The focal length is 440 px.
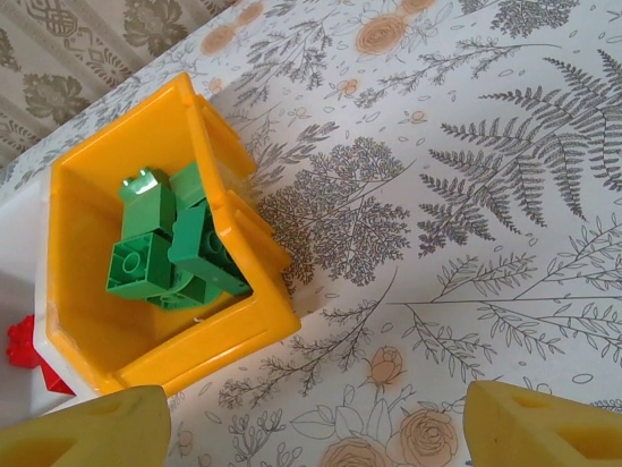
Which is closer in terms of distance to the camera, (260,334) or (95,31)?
(260,334)

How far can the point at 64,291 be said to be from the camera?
0.819 ft

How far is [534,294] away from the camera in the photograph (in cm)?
21.5

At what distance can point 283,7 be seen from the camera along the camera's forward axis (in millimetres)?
417

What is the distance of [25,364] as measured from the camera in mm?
332

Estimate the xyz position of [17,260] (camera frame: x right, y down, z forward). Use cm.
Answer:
(-23.7, 2.2, 35.4)

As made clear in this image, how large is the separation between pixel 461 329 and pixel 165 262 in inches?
6.78

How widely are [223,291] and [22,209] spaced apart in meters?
0.166

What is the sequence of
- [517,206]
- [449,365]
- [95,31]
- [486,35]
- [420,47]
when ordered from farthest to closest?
[95,31], [420,47], [486,35], [517,206], [449,365]

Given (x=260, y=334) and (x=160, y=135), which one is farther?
(x=160, y=135)

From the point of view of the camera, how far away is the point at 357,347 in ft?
0.792

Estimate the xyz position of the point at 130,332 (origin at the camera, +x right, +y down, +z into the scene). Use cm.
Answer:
(-11.4, 6.3, 27.9)

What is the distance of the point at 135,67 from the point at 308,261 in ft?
1.164

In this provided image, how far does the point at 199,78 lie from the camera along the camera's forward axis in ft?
1.390

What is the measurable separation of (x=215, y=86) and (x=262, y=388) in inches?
10.91

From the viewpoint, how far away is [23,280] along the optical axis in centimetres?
37.0

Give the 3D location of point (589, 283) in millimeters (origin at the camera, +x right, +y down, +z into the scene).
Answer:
(131, 24, 206)

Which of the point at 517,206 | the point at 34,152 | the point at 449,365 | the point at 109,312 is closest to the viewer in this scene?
the point at 449,365

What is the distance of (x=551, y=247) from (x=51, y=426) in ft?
0.729

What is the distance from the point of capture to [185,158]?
0.330 metres

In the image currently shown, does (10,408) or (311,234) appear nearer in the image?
(311,234)

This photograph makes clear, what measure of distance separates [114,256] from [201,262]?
0.069 m

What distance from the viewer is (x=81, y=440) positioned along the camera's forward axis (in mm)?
68
